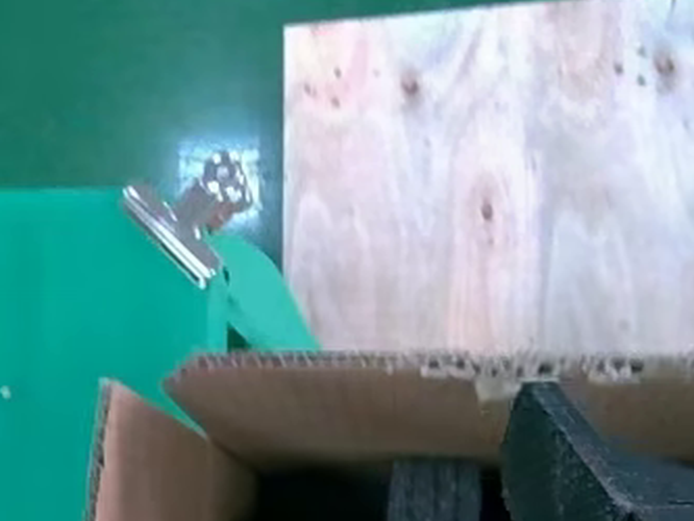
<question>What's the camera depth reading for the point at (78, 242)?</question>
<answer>about 48.5 centimeters</answer>
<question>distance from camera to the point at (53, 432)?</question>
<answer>about 45.8 centimeters</answer>
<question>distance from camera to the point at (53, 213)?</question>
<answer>about 49.2 centimeters</answer>
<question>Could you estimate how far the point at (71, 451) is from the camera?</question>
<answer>about 45.4 centimeters</answer>
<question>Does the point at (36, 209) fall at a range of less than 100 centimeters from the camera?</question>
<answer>yes</answer>
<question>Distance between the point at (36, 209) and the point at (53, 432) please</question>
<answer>about 12.7 centimeters</answer>
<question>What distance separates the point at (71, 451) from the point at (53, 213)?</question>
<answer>about 13.3 centimeters</answer>
